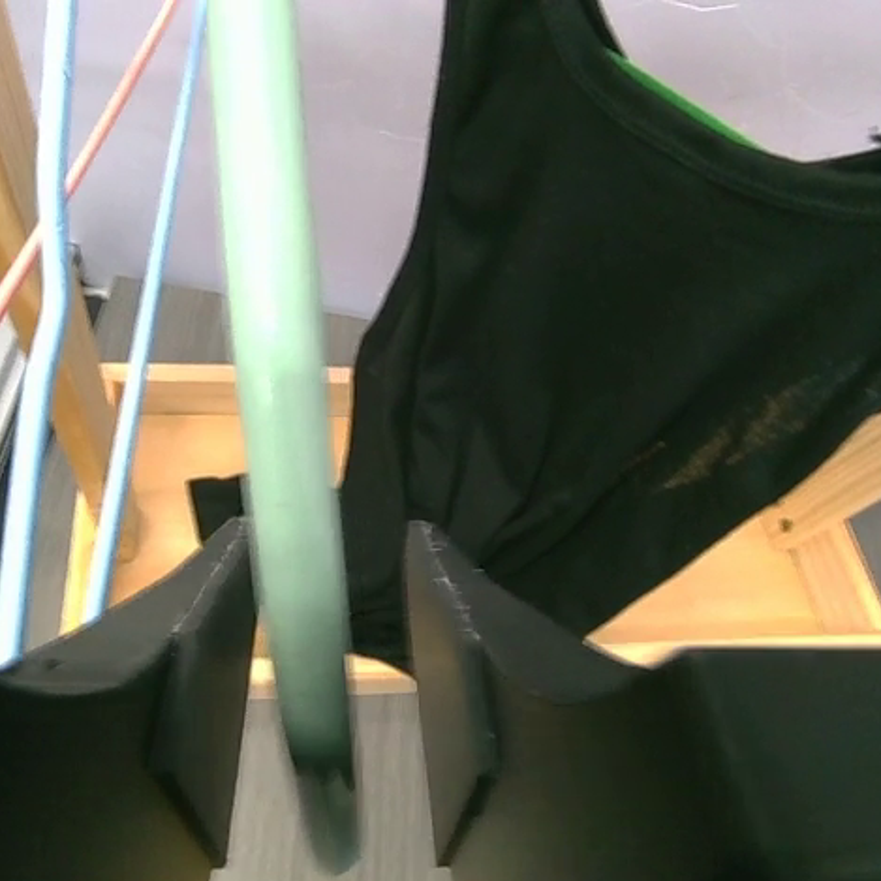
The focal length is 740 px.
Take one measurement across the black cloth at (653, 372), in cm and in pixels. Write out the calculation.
True size ≈ 22.2 cm
Edge pixels: (384, 304), (857, 425)
Size in pixels = √((857 - 384)² + (425 - 304)²) = 488 px
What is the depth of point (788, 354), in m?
0.256
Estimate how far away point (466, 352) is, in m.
0.378
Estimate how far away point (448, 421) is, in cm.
40.0
